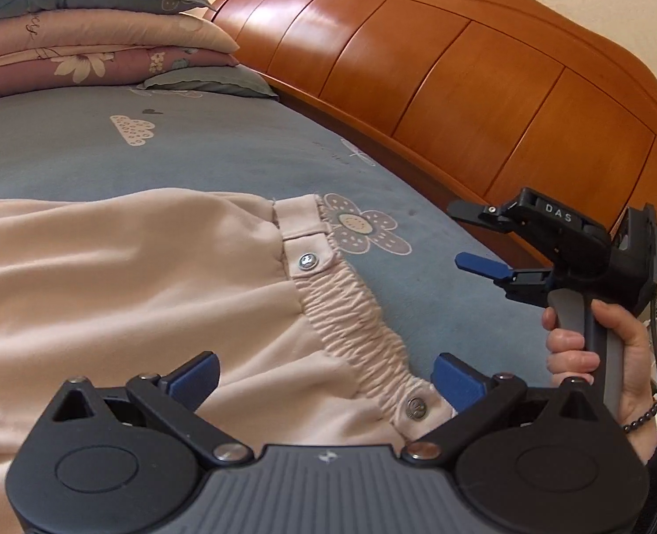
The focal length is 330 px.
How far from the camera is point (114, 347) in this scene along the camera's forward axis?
0.502 feet

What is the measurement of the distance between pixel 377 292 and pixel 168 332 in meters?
0.210

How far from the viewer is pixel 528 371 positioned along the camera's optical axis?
0.325 metres

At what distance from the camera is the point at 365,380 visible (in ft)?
0.680

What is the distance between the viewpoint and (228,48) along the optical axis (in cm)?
73.9

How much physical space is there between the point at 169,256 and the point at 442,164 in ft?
1.990

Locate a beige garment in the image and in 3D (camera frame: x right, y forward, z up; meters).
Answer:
(132,289), at (-0.128, 0.188, -0.014)

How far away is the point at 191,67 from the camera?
2.274 ft

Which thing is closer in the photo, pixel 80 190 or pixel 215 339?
pixel 215 339

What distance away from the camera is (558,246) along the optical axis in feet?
0.593

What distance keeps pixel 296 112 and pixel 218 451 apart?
910mm

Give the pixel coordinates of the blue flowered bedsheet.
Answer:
(243, 157)

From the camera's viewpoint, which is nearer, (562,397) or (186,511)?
(186,511)

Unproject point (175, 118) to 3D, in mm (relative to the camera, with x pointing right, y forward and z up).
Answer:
(-266, 489, 261)

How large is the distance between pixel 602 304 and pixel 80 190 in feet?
1.503

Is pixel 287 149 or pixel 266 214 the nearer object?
pixel 266 214

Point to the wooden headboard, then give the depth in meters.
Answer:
(464, 90), 0.600 meters

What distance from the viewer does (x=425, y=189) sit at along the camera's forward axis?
2.194 feet

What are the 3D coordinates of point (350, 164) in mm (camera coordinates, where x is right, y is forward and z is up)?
(44, 636, 205)

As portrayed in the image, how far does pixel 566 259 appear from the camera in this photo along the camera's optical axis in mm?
185
